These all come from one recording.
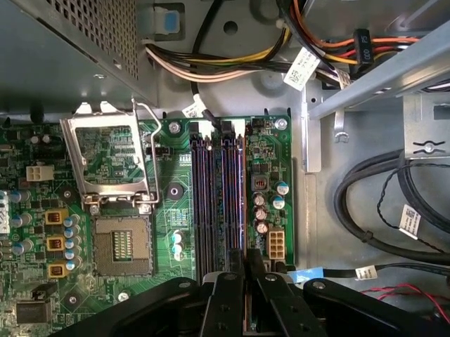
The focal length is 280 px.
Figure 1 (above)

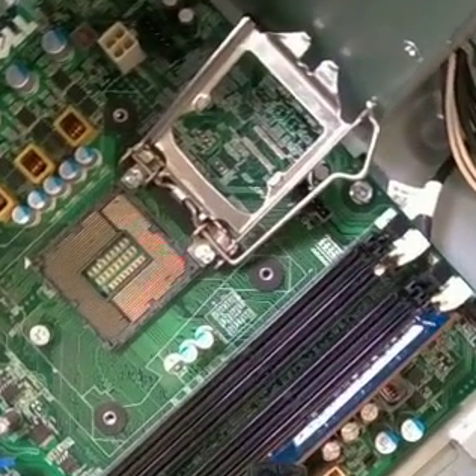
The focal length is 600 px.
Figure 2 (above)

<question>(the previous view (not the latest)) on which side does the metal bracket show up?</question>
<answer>right</answer>
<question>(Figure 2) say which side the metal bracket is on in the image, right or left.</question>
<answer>left</answer>
